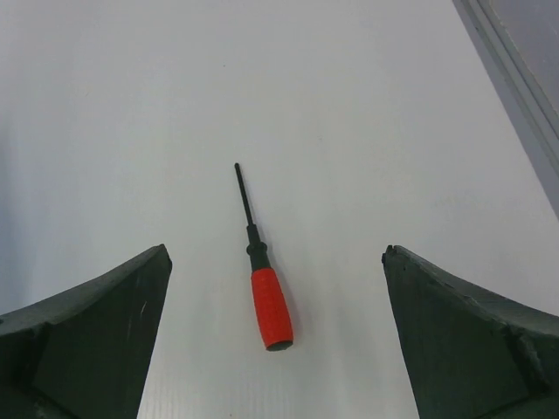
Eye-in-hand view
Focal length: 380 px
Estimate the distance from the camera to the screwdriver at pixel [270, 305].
264 millimetres
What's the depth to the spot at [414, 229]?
299 millimetres
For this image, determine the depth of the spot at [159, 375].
263 millimetres
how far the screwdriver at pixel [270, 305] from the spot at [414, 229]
130 millimetres
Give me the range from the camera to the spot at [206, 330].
275 millimetres
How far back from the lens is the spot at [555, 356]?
57 millimetres
